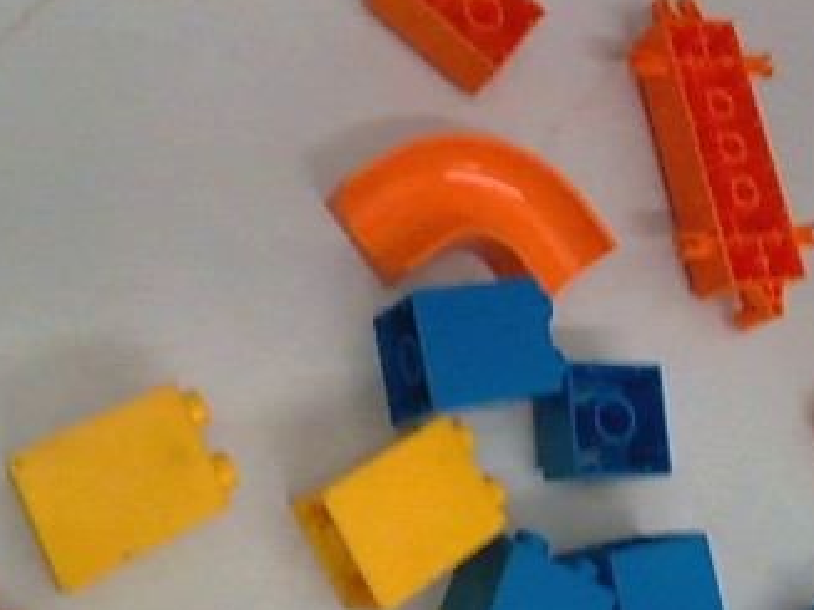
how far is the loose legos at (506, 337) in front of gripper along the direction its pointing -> 14.9 cm.
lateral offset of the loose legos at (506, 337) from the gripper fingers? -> Right 1.1 cm.
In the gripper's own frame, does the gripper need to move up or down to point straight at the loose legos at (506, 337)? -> Down.
